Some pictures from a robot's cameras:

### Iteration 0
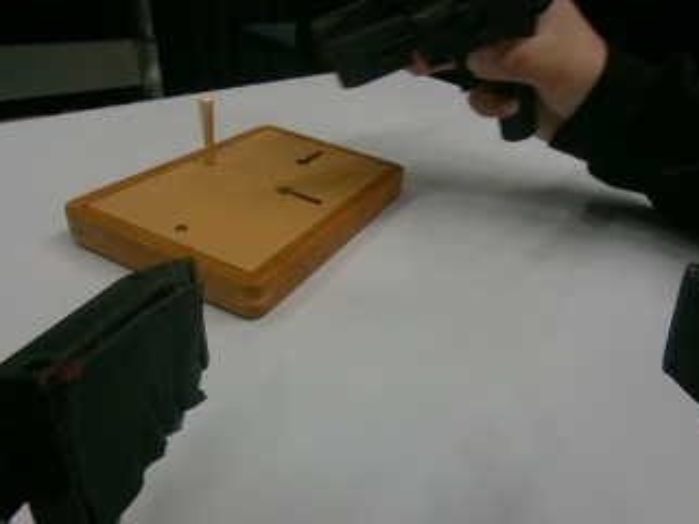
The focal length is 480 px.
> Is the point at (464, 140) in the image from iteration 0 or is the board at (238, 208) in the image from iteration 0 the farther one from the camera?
The point at (464, 140) in the image from iteration 0 is the more distant one.
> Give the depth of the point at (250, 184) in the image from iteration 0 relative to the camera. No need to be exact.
About 291 millimeters from the camera.

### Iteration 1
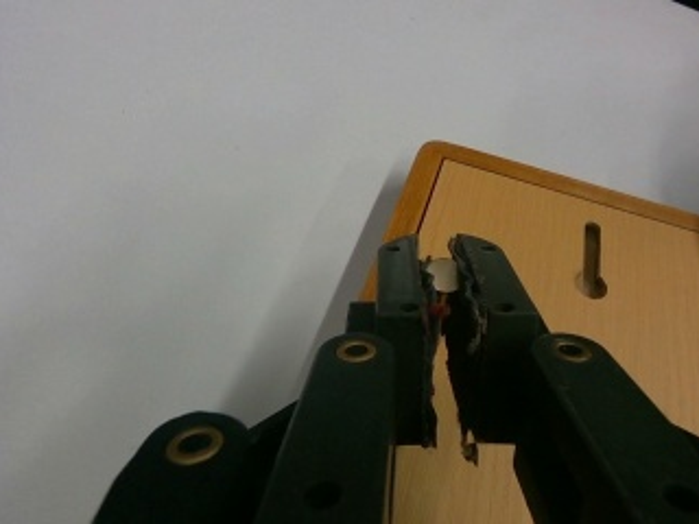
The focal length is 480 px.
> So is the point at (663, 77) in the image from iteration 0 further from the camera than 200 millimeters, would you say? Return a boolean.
true
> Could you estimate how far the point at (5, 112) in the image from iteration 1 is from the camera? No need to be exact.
Around 168 millimeters.
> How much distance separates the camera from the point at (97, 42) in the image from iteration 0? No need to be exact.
1381 millimeters, roughly.
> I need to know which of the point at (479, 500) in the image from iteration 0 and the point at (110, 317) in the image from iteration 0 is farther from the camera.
The point at (479, 500) in the image from iteration 0, I'd say.
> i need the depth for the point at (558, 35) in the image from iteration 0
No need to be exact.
Roughly 272 millimeters from the viewpoint.
